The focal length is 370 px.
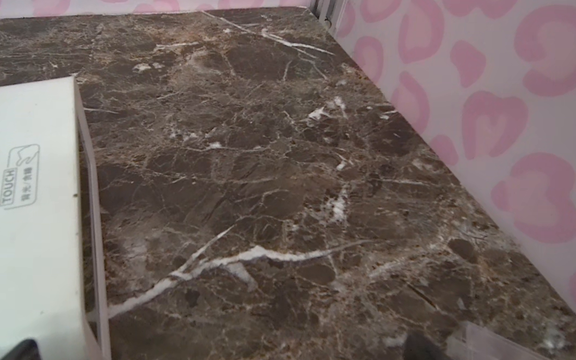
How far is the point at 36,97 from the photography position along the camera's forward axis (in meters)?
0.159

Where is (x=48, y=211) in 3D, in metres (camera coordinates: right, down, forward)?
(-0.090, 0.011, 0.124)

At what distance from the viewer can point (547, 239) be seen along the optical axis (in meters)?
0.327

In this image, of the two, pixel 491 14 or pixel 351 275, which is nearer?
pixel 351 275

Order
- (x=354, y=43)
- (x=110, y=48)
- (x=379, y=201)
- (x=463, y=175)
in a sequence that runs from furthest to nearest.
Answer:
1. (x=354, y=43)
2. (x=463, y=175)
3. (x=110, y=48)
4. (x=379, y=201)

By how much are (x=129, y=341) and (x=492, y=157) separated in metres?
0.321

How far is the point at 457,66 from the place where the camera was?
14.35 inches

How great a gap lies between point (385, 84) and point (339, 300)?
0.298 meters

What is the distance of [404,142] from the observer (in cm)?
31.7

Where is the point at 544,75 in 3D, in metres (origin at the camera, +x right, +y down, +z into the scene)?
(0.184, -0.074, 0.306)

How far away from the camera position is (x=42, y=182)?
0.431 ft

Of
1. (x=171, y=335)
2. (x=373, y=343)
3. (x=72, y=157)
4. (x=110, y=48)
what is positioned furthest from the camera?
(x=110, y=48)

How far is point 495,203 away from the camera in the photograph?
35.7 cm

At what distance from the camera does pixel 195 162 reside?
0.827 feet

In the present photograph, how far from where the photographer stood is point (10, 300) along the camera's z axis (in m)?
0.104

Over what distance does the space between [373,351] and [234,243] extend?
0.289 feet

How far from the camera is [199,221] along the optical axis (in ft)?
0.730

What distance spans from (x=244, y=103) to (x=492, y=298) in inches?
8.10

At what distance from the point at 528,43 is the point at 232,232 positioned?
26.3 centimetres

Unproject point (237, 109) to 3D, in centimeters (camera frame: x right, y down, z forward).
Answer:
(-4.4, -5.5, 30.0)

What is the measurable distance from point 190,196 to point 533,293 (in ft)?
0.694

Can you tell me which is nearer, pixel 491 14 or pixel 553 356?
pixel 553 356

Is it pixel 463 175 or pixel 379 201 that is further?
pixel 463 175
